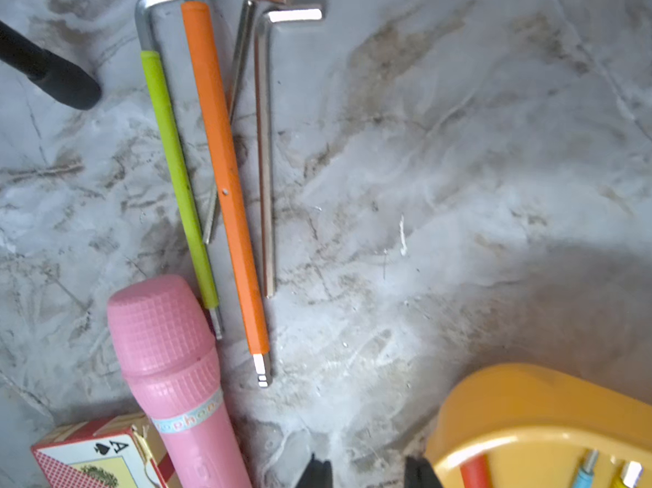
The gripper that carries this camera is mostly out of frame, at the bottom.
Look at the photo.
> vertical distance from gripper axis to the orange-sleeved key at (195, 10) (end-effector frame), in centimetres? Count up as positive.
+10.8
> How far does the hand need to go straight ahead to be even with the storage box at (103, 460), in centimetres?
9.5
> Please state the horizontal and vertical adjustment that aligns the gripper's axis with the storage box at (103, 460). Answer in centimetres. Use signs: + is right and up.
-17.0, -11.9
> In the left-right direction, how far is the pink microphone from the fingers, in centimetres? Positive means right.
-10.1
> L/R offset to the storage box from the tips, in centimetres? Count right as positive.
-17.0
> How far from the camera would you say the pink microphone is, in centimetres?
17.5
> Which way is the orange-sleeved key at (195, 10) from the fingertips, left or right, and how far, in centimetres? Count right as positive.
-7.5
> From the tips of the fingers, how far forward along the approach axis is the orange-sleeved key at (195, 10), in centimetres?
12.1
